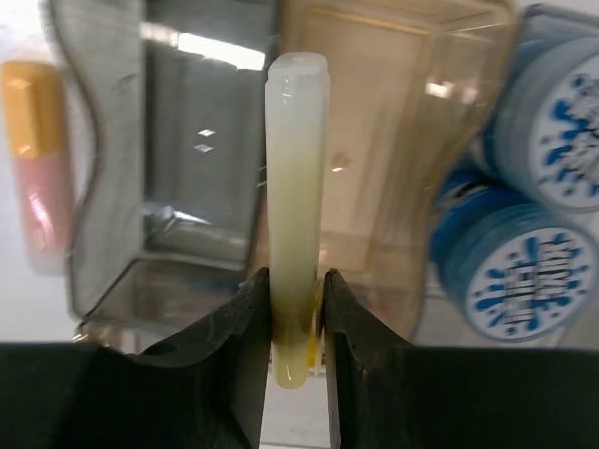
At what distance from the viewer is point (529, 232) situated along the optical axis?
151 millimetres

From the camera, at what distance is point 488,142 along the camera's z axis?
15.8 centimetres

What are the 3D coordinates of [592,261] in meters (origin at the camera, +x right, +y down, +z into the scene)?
(0.125, 0.016, 0.161)

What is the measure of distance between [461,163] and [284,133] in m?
0.13

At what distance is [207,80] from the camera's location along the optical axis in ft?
0.65

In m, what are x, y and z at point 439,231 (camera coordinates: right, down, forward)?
(0.067, 0.003, 0.186)

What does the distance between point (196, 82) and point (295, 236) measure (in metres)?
0.13

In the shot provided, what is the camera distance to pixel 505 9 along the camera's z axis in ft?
0.43

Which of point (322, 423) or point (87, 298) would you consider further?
point (322, 423)

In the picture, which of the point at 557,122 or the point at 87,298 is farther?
the point at 87,298

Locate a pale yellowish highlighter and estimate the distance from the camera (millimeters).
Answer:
(298, 169), 99 millimeters

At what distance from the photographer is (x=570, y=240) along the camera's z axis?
15.5 cm

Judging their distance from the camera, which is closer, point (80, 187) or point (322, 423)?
point (80, 187)

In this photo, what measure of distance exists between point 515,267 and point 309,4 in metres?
0.15

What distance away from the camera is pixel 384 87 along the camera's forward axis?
0.658 ft

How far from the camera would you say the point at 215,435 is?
68mm

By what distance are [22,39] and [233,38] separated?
102 mm

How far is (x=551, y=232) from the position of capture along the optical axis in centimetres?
15.2
